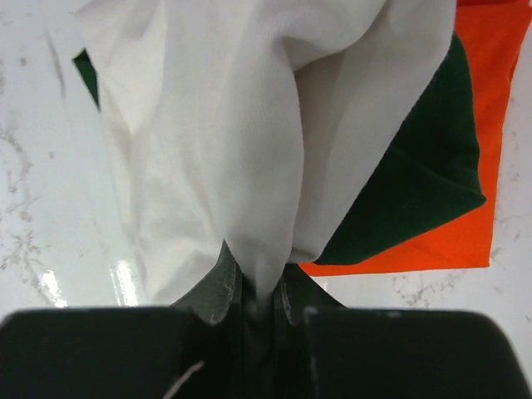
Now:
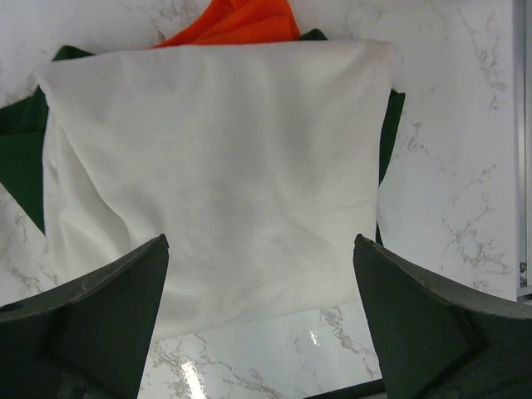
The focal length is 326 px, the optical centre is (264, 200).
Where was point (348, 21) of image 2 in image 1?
out of view
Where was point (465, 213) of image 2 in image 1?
out of view
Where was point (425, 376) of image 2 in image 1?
on the gripper
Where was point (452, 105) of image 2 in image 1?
out of view
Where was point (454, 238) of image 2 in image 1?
out of view
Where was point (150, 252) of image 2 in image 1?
on the gripper
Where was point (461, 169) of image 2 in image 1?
out of view
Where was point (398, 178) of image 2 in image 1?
out of view
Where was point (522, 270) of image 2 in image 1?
out of view
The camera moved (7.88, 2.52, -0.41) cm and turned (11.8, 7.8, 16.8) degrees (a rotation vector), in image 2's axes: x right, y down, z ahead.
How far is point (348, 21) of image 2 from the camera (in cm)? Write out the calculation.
In image 1: out of view, so can't triangulate
Estimated depth ≈ 25.1 cm
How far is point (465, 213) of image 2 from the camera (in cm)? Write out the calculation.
In image 1: out of view, so can't triangulate
Estimated depth ≈ 29.9 cm
